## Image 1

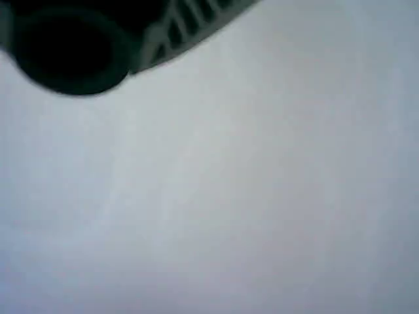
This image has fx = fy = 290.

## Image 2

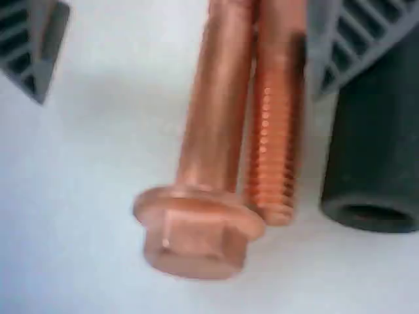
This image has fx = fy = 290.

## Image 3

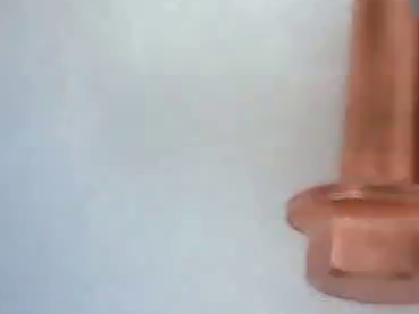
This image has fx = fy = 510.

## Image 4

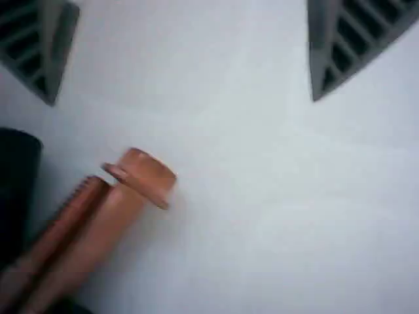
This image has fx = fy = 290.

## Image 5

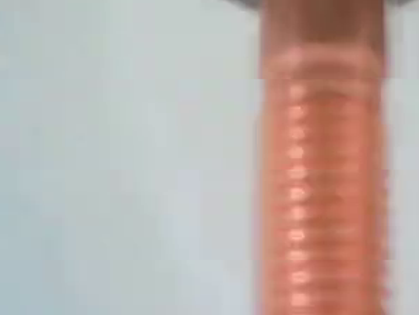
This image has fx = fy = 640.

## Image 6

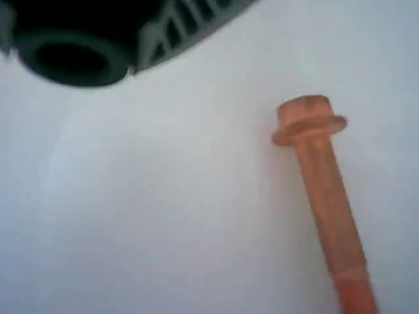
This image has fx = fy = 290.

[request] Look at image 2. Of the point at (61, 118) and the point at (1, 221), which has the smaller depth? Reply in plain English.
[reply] Going with the point at (61, 118).
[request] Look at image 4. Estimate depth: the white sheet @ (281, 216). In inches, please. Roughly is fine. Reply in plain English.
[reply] It's about 8 inches away.
